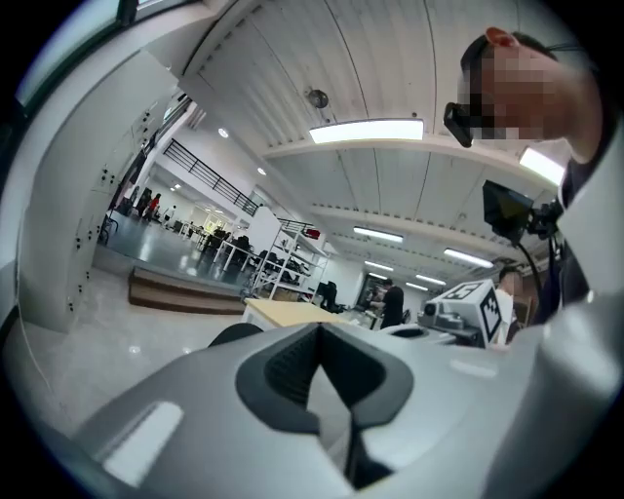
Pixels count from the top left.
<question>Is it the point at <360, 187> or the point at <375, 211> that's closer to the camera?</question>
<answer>the point at <360, 187></answer>
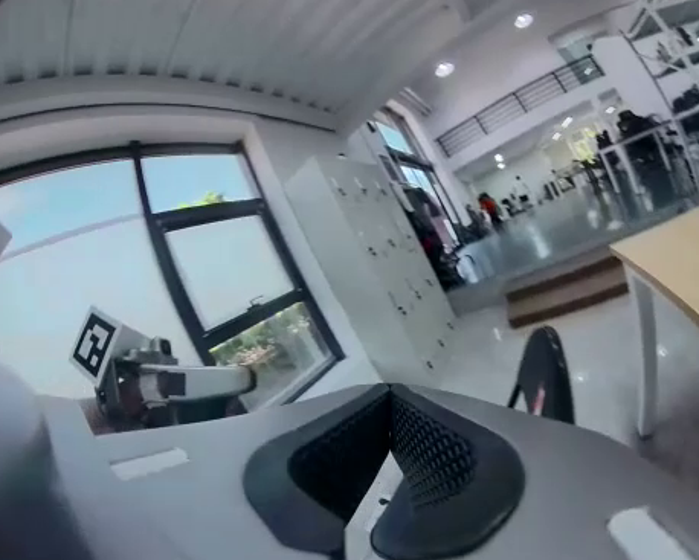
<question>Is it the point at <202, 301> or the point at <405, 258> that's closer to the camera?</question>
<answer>the point at <202, 301></answer>
